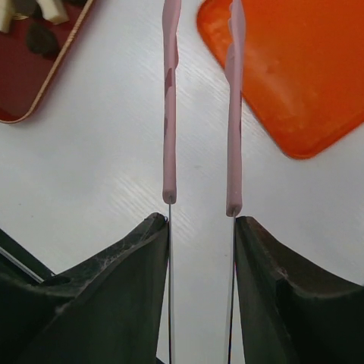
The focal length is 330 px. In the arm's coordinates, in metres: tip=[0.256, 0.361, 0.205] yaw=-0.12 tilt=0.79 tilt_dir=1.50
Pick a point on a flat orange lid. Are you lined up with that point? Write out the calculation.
Flat orange lid: pixel (327, 68)
Going straight down, the gripper lands at: (213, 182)
Gap right in the picture ~ 0.111 m
Gap up in the picture ~ 0.113 m
Picture right, in the arm's axes = (cos(yaw), sin(yaw)) = (cos(-0.12), sin(-0.12)) = (0.993, -0.120)
Picture up, in the arm's axes = (-sin(yaw), cos(yaw)) = (0.120, 0.993)
Move = gap right * picture right + gap up * picture up = 0.111 * (0.993, -0.120) + 0.113 * (0.120, 0.993) = (0.124, 0.099) m
Target = tip + move = (0.256, 0.361) + (0.124, 0.099) = (0.380, 0.460) m
Length of the move = sqrt(0.124**2 + 0.099**2) = 0.159 m
Lined up (within 0.02 m)? 0.159 >= 0.02, so no
